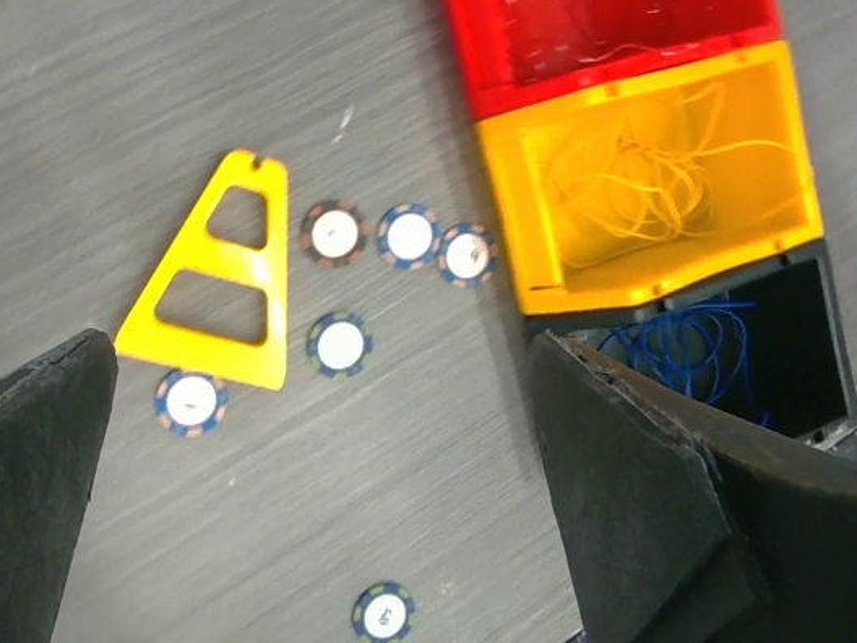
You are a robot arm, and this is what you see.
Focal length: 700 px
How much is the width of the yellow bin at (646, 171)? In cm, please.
about 12.0 cm
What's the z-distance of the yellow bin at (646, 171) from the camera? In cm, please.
about 47.2 cm
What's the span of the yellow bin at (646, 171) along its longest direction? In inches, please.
about 7.2 in
